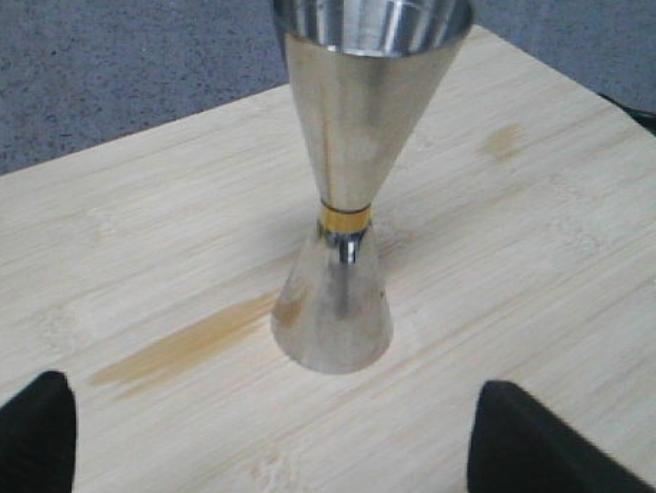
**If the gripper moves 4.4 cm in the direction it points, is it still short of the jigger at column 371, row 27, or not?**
yep

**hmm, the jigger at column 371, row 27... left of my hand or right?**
right

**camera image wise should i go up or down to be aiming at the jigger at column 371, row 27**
up

